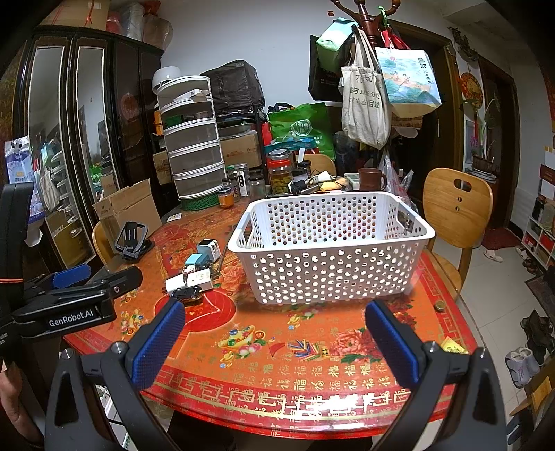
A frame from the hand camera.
How far off is the chargers seen at column 198, row 263 from whoever took this picture? (in centimetres)
45.5 centimeters

How far off is the white perforated basket seen at column 330, row 250 from whoever took this picture? (in centimetres)
27.1 centimeters

How far off is the spot at pixel column 297, row 165 from whoever took this picture? (in centimetres)
94.0 centimeters

